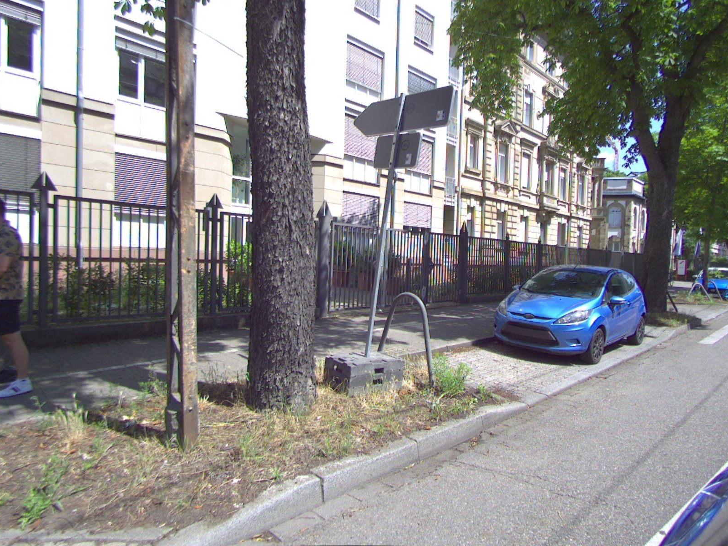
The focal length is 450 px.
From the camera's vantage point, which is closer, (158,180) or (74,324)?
(74,324)

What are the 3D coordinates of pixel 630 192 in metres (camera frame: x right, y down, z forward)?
(26.03, -7.59, 44.78)

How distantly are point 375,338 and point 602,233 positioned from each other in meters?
45.3

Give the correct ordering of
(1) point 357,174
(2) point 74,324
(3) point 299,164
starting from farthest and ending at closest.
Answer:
(1) point 357,174, (2) point 74,324, (3) point 299,164

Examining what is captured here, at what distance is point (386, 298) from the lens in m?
13.1

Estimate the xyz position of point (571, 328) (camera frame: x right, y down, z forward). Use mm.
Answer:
(3138, 809, 6935)

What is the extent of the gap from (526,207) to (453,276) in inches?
701

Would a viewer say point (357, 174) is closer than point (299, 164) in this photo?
No

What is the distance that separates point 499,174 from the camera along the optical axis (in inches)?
1045

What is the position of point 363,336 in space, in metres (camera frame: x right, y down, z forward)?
(-0.01, 1.04, 7.68)

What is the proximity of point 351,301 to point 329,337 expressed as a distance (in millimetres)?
4777

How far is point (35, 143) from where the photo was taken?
10.6m

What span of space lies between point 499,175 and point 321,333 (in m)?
21.6

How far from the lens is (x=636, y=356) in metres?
7.95

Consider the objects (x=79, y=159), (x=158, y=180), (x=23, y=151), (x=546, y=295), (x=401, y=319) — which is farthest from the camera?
(x=158, y=180)

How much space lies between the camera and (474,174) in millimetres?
24312

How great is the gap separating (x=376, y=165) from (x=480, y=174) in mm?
21392

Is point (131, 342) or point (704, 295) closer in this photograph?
point (131, 342)

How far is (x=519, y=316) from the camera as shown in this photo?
24.1 feet

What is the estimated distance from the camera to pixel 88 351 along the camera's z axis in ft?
19.3

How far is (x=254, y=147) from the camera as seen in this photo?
3.67 m

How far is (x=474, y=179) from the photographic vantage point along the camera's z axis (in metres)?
24.5

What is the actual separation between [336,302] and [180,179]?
8.92 m
